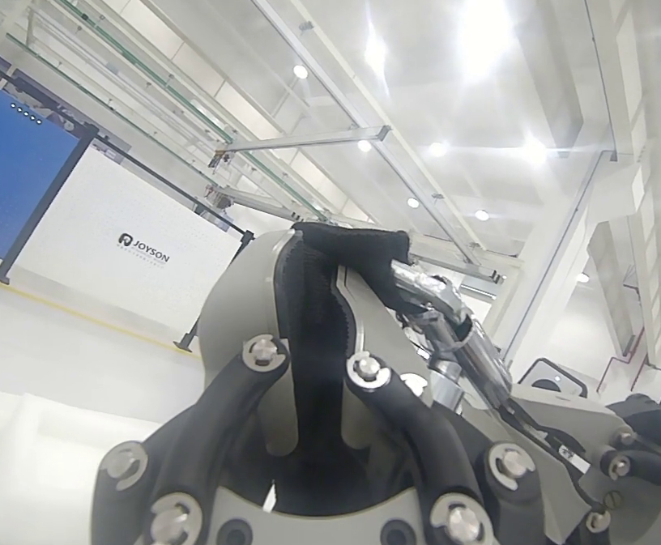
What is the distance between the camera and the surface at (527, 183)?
Estimated at 530.6 centimetres.
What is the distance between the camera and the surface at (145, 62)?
Estimated at 624.3 centimetres.
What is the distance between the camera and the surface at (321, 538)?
Estimated at 6.3 centimetres.
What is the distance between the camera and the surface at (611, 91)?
Estimated at 366.4 centimetres.
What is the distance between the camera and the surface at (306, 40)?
Estimated at 434.5 centimetres.
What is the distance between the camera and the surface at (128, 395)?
Estimated at 211.0 centimetres.
